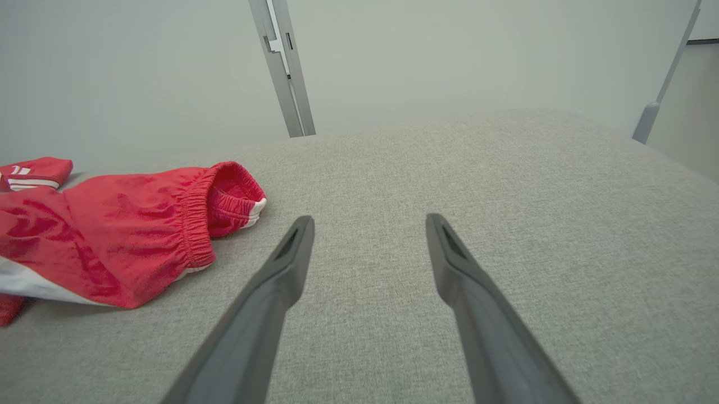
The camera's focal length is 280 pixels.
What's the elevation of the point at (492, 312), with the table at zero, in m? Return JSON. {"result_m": 0.112}
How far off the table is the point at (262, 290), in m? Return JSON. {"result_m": 0.115}
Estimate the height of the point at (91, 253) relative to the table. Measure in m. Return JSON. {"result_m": 0.032}
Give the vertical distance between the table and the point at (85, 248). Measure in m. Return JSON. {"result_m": 0.035}
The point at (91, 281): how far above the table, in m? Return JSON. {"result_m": 0.020}
